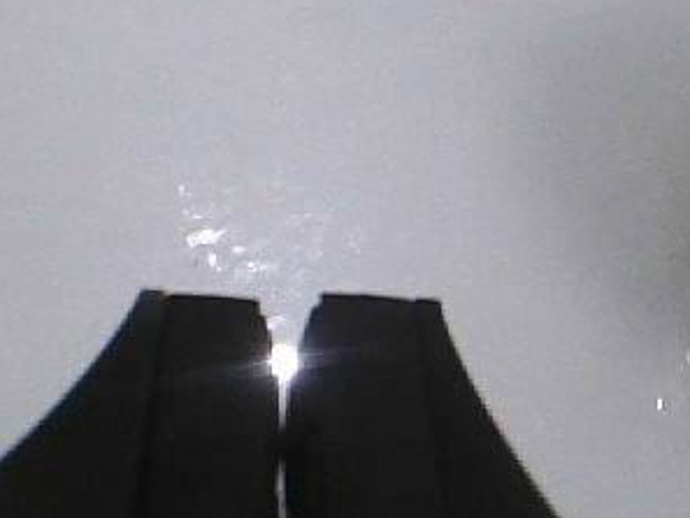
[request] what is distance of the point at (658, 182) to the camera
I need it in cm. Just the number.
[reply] 47.1
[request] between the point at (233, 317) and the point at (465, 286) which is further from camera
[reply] point at (465, 286)
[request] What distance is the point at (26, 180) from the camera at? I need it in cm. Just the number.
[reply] 47.2
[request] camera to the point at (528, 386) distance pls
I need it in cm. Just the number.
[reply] 41.8
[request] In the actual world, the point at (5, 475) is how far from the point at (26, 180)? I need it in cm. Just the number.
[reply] 40.7
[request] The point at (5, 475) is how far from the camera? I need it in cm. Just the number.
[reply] 8.3
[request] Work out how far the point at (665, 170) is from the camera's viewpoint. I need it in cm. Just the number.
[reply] 47.5
